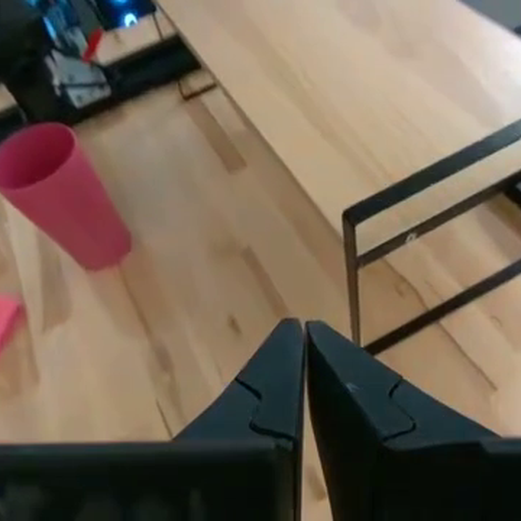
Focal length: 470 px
**What is the fingertip distance to the tall pink-red tumbler in millimeters?**
345

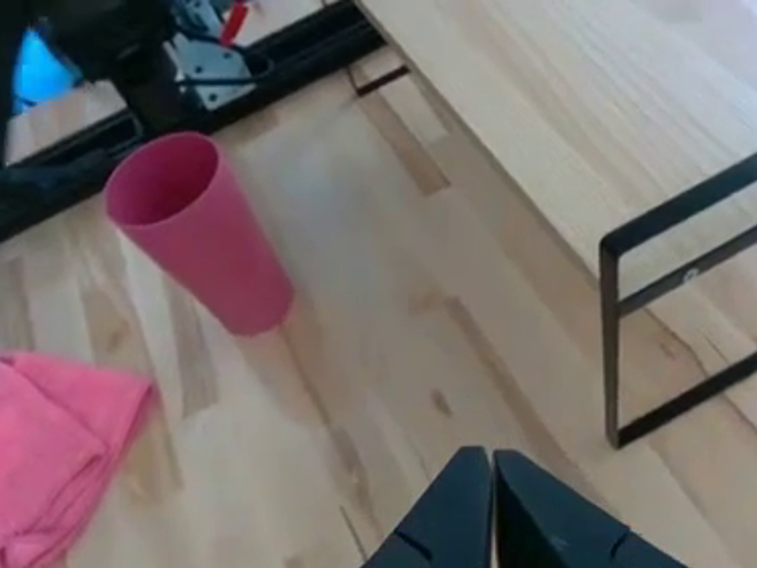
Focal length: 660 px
**What is the fingertip distance to the tall pink-red tumbler in millimeters?**
330

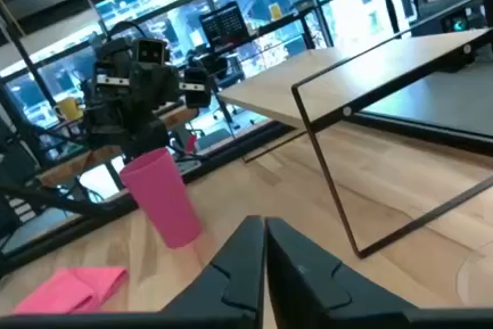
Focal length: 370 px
**What is the fingertip distance to the tall pink-red tumbler in millimeters?**
399

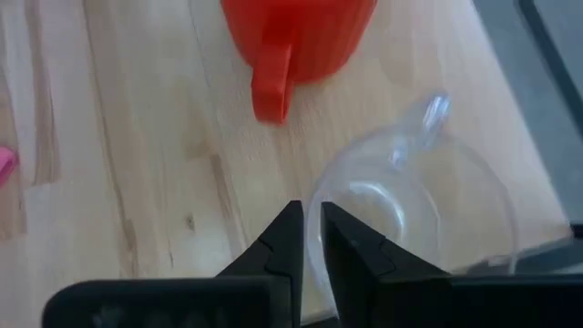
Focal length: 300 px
**What is the fingertip distance to the mug at x=296, y=35 in millimeters?**
76

